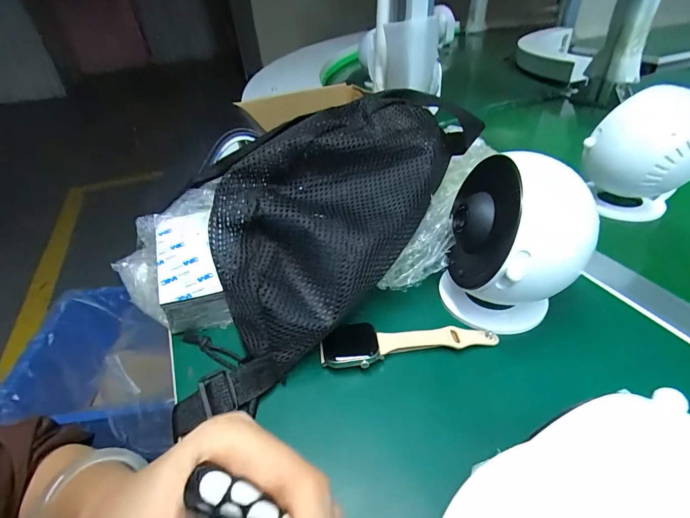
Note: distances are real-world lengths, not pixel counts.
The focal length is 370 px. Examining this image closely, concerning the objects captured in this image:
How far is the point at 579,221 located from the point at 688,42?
129.9cm

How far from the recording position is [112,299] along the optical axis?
1.06 metres

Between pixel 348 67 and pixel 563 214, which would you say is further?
pixel 348 67

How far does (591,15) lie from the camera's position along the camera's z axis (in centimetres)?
132.8

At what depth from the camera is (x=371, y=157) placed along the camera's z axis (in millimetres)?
285

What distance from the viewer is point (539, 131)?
2.860 feet

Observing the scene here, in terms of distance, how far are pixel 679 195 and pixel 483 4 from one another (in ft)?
5.70

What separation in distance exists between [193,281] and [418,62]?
422mm

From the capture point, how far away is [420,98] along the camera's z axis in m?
0.33

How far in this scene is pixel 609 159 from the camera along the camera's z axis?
376mm

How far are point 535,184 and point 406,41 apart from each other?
0.35 meters

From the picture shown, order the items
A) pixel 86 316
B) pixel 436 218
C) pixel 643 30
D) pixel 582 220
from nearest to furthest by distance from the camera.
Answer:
pixel 582 220, pixel 436 218, pixel 643 30, pixel 86 316

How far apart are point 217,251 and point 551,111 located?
866 mm

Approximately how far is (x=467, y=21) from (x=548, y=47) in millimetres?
721

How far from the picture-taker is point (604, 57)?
0.67m

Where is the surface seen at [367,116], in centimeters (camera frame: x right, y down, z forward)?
(1.9, -12.0, 30.8)

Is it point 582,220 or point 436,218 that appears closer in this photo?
point 582,220

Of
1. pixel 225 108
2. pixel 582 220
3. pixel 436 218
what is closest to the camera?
pixel 582 220

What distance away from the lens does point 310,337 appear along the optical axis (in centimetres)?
24.7

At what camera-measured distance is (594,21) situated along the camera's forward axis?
1353 millimetres

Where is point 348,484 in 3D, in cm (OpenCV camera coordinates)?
(0.3, 17.6, 28.5)

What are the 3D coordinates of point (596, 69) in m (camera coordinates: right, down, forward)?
(0.481, -0.364, 0.701)

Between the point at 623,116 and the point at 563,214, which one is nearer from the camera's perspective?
the point at 563,214
